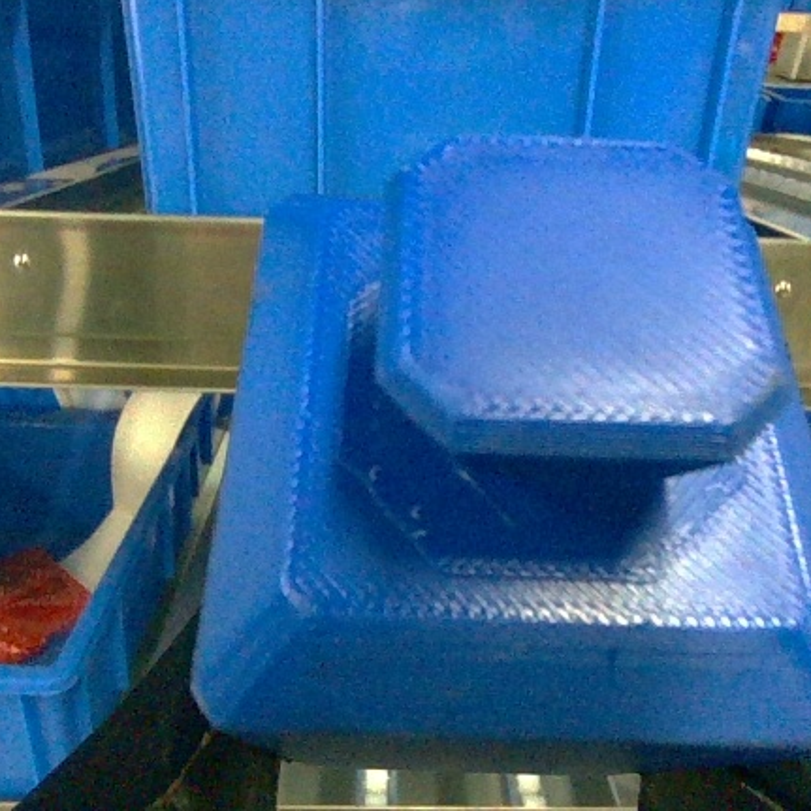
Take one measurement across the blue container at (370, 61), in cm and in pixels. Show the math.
Real size ≈ 31.4 cm
Opposite edges: (132, 61), (764, 61)
Apparent size = 764 - 132 = 632 px
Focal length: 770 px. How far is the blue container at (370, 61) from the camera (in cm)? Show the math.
Distance = focal length · real size / apparent size = 770 · 31.4 / 632 = 38.3 cm
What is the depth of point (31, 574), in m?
0.950
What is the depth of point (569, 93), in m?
0.382
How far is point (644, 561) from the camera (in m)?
0.059
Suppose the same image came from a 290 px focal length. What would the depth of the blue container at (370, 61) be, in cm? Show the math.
Distance = focal length · real size / apparent size = 290 · 31.4 / 632 = 14.4 cm
